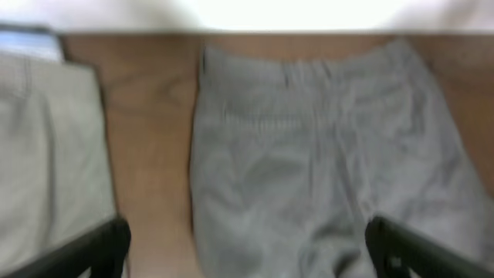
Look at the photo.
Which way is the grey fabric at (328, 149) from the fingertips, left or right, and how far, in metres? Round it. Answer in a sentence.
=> Relative to the jaws, the side-to-side position of the grey fabric at (328, 149) is 0.13 m right.
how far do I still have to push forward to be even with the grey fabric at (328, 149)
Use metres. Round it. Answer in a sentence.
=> Ignoring sideways offset, the grey fabric at (328, 149) is ahead of the fingertips along the gripper's axis by 0.30 m.
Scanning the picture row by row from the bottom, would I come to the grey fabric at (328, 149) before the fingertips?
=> No.
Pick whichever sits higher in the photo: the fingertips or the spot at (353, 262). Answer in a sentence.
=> In the photo, the fingertips appear higher than the spot at (353, 262).
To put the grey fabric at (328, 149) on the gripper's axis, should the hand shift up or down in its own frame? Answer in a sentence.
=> In gripper coordinates, the vertical direction toward the grey fabric at (328, 149) is down.
